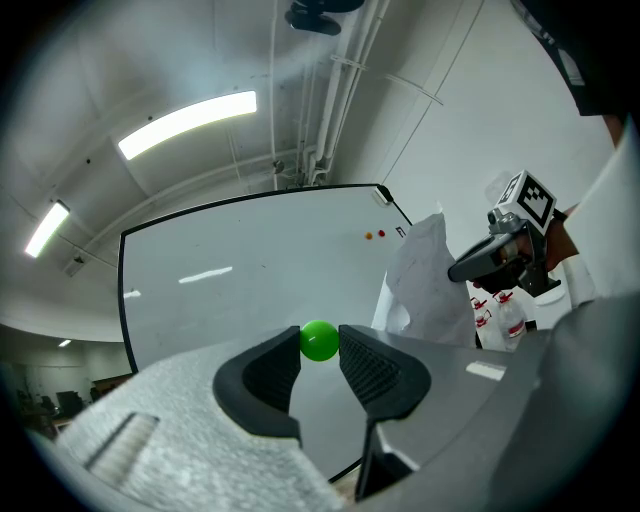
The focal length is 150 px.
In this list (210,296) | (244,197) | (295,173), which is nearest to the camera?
(210,296)

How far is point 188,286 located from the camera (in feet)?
0.99

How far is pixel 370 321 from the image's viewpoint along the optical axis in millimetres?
414

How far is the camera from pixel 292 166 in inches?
95.18

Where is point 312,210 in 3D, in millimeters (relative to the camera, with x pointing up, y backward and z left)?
(164, -556, 29)

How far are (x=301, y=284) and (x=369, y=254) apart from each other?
0.28m

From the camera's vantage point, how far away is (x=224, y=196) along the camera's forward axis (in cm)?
227.7

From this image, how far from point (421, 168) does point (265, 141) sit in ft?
6.98

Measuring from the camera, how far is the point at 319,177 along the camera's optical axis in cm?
247.8

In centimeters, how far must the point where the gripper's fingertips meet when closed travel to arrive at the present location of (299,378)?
30.3

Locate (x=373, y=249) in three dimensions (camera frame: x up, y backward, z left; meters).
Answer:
(0.017, -0.564, -0.206)

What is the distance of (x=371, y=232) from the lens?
61.0 centimetres

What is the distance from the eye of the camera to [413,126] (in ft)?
3.62

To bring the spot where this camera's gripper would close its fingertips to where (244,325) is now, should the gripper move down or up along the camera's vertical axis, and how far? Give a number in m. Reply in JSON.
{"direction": "down", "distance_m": 0.114}

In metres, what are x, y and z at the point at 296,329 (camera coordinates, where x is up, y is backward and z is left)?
(-0.052, -0.097, 0.016)

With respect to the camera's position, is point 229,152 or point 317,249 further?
point 229,152

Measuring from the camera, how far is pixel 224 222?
41.4cm

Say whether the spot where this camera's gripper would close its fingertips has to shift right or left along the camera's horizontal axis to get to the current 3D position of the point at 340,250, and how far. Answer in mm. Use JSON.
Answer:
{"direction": "right", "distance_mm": 61}

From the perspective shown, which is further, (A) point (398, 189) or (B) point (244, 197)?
(A) point (398, 189)

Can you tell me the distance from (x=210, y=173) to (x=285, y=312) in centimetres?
252.4

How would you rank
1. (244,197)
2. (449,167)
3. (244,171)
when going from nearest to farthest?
(244,197) < (449,167) < (244,171)

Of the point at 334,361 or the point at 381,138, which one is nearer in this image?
the point at 334,361

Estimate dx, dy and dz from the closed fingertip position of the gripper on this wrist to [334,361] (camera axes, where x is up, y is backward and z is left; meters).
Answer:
(-0.217, -0.220, -0.028)

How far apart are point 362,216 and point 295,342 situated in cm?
62.9

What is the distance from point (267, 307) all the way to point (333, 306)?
0.572 feet

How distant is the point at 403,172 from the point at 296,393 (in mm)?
1970

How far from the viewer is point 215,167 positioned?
1834 millimetres
